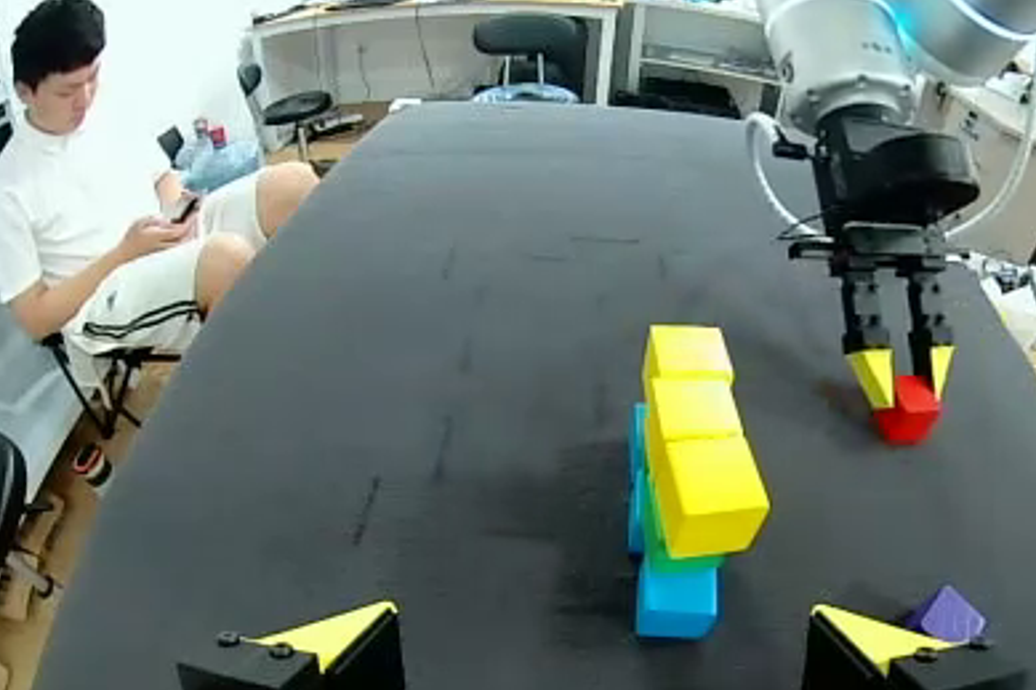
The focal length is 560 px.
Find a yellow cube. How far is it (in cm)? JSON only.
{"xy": [709, 488], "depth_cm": 18.2}
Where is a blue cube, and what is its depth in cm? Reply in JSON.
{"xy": [672, 598], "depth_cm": 21.6}
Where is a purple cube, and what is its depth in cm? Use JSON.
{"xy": [944, 616], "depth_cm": 21.1}
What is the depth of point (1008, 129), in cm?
133.6
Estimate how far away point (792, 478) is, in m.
0.298
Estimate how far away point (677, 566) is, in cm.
22.0
